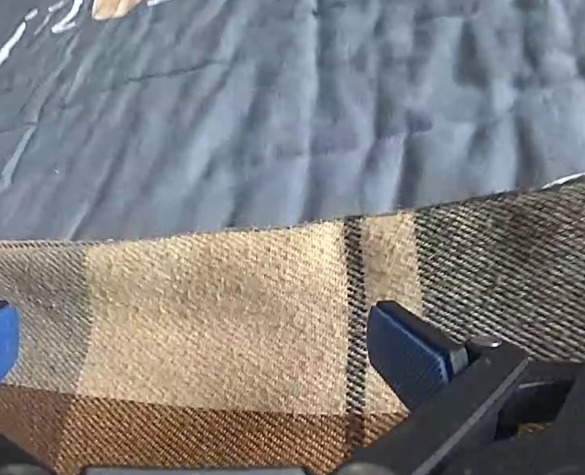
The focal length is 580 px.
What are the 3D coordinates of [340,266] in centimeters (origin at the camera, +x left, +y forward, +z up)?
(-1.6, 19.9, -1.0)

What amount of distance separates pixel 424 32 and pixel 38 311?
0.230 meters

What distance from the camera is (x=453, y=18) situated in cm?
28.3

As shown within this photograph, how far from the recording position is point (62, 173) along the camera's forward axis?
30.9 cm

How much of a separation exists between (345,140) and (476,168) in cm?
6.4

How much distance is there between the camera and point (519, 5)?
27.0 cm

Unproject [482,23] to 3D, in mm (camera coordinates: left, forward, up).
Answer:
(-99, 273, 104)

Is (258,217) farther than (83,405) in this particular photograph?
Yes

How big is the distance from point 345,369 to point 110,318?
0.311 ft

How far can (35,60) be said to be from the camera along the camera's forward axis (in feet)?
1.293

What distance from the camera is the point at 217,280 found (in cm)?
21.2

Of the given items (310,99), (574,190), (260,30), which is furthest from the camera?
(260,30)

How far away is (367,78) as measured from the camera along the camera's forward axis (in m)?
0.282

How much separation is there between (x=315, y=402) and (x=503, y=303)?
6.7cm

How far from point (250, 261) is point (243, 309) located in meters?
0.017

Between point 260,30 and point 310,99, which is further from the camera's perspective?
point 260,30

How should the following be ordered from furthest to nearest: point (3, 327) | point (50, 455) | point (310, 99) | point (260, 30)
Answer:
point (260, 30) > point (310, 99) > point (50, 455) > point (3, 327)

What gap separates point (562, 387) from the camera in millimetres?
88

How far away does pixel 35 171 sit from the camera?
317 millimetres

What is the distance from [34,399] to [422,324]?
0.162 metres

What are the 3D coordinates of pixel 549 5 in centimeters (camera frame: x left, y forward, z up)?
(-13.4, 26.2, 11.1)

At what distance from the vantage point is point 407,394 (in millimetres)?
114

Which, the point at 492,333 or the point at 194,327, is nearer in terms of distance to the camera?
the point at 492,333
